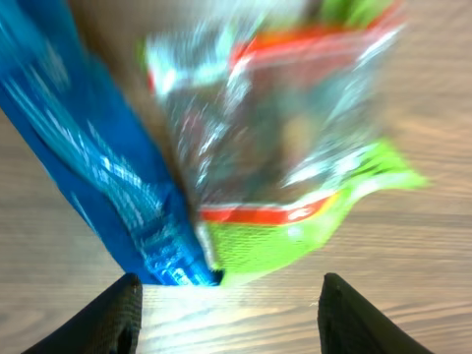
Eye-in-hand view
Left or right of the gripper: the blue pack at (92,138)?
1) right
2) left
2
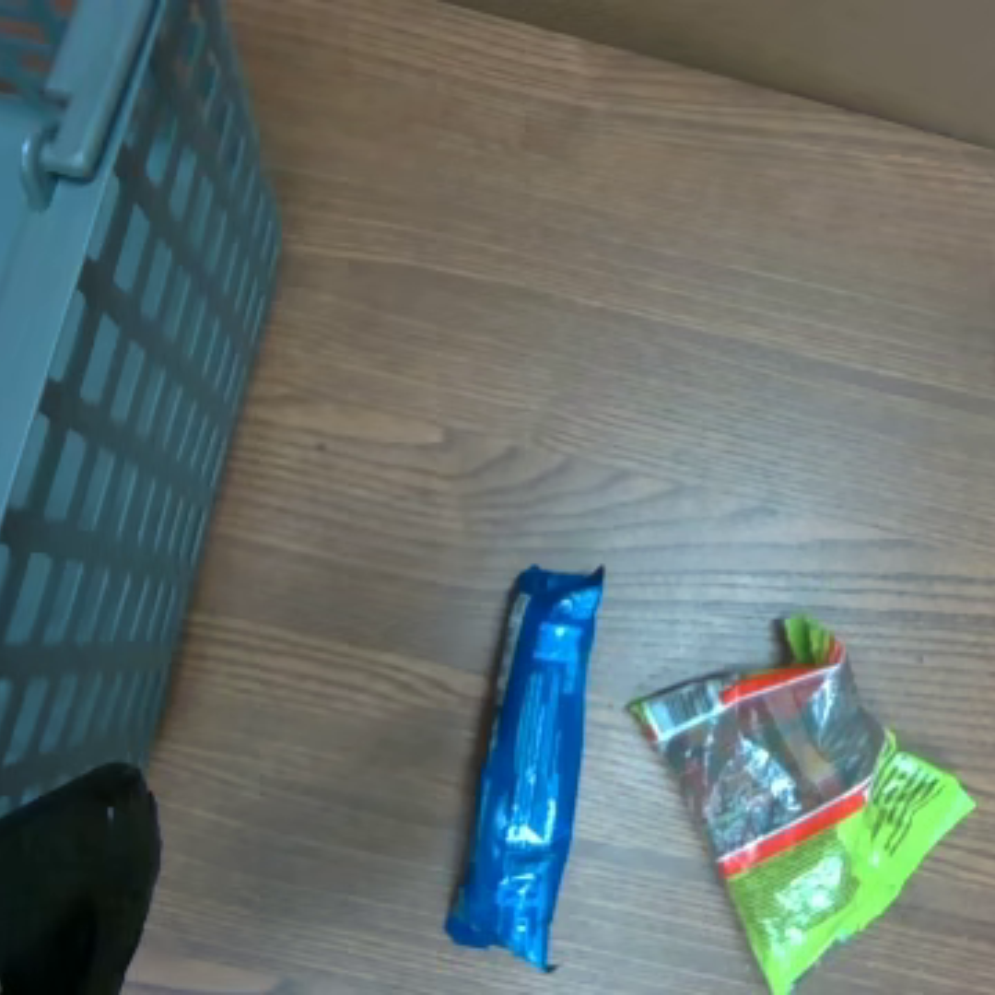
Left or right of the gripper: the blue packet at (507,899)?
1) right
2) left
2
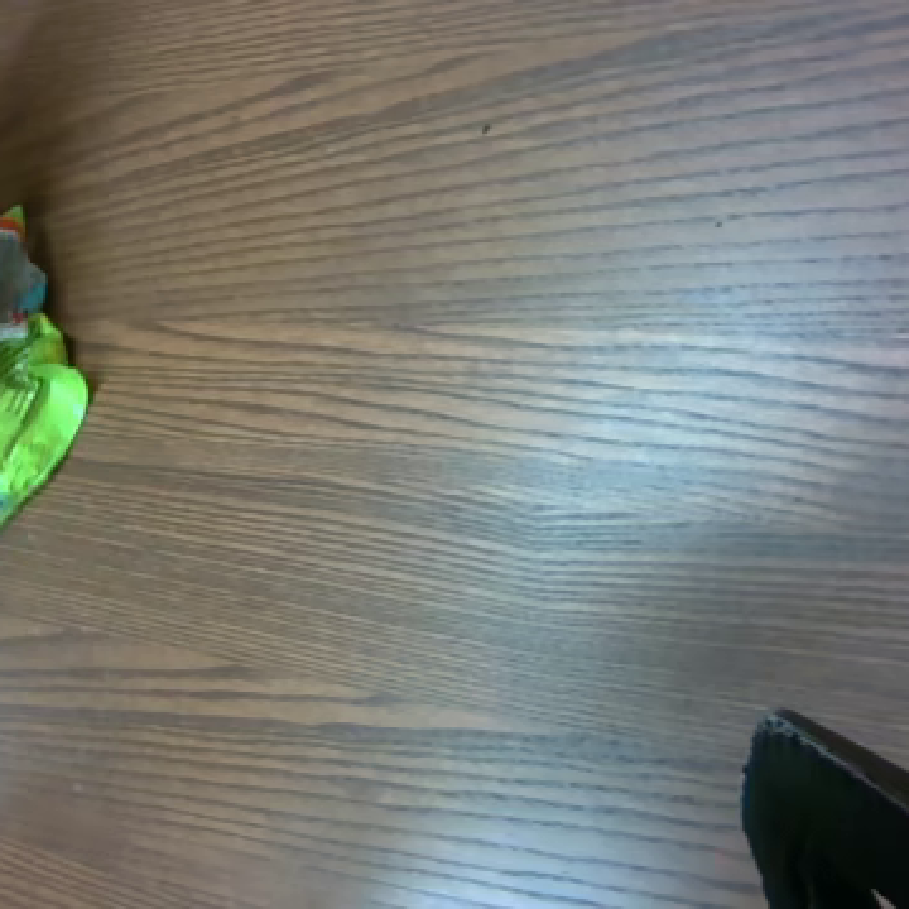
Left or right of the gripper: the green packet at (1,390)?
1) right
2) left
2
